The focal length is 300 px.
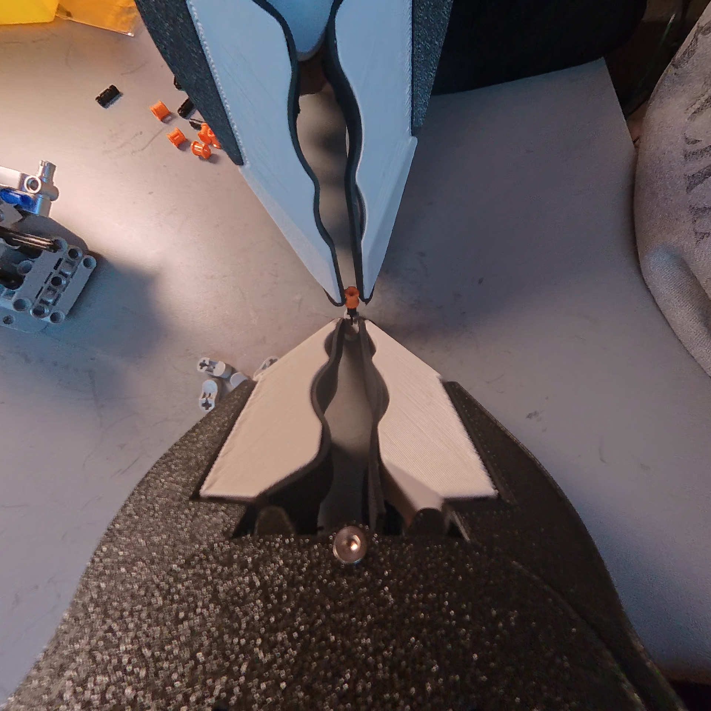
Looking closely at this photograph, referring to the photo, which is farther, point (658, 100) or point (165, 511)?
point (658, 100)

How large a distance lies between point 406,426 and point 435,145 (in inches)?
7.14

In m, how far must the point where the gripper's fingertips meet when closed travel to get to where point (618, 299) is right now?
0.138

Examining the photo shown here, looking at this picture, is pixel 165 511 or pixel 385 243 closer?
pixel 165 511

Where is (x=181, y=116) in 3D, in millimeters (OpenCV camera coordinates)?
(-110, -152, 190)

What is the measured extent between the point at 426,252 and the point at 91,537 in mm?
212

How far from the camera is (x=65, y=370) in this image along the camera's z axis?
153 millimetres

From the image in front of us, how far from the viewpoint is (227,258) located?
0.547ft

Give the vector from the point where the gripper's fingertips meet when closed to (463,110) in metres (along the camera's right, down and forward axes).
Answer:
(0.067, -0.139, 0.034)

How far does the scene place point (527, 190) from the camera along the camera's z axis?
172 millimetres

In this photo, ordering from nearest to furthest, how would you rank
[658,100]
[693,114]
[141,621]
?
1. [141,621]
2. [693,114]
3. [658,100]

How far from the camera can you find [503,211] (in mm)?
170

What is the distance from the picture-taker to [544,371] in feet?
0.485

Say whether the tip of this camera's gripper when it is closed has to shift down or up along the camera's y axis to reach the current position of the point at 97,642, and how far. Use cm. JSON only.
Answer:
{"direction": "down", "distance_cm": 5.6}

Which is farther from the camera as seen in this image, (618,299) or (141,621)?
(618,299)

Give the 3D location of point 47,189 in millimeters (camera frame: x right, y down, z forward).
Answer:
(-137, -74, 133)

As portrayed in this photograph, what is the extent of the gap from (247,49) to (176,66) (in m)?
0.022

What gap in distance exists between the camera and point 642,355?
0.148 meters

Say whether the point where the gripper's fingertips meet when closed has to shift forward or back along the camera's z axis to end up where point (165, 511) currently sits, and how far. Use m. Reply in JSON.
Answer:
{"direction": "back", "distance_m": 0.092}

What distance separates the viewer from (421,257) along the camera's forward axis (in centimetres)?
16.4

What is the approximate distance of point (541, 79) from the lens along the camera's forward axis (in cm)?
19.1

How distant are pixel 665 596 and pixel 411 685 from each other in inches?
6.28

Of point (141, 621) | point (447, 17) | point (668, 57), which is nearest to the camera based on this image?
point (141, 621)

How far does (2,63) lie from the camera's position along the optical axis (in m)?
0.204

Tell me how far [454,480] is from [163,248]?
18.8cm

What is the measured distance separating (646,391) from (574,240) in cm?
8.5

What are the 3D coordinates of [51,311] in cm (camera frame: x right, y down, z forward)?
(-15.1, -2.2, 14.8)
